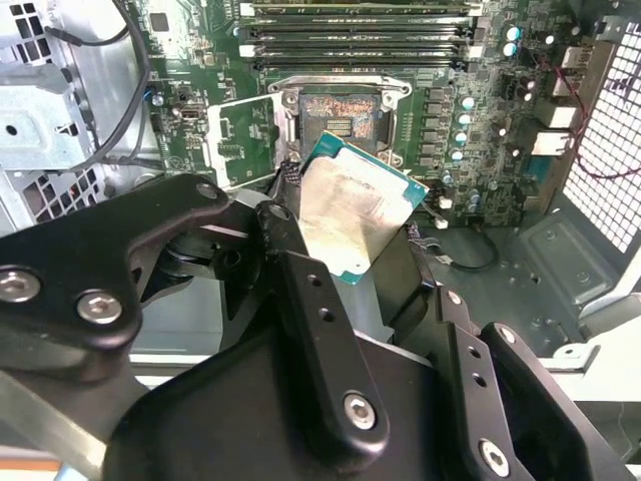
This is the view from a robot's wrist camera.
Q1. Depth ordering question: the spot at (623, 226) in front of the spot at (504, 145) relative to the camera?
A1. yes

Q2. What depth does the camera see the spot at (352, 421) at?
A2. ~61 mm

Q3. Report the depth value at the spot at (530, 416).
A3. ~92 mm

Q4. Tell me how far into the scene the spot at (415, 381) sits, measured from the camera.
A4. ~82 mm

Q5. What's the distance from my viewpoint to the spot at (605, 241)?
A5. ~244 mm

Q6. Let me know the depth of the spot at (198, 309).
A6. ~271 mm

